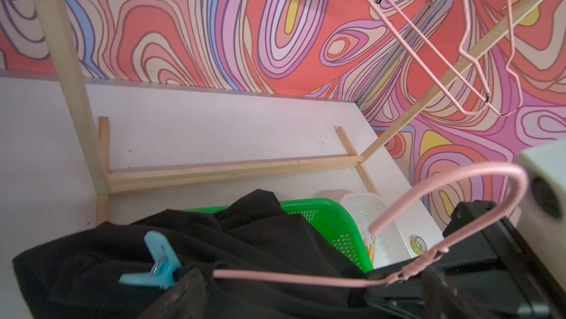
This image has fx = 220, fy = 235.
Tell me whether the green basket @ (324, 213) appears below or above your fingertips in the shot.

above

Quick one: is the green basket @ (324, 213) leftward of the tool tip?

nope

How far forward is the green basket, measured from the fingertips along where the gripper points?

28.9 cm

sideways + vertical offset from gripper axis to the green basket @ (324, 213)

right by 2.6 cm / down by 20.8 cm

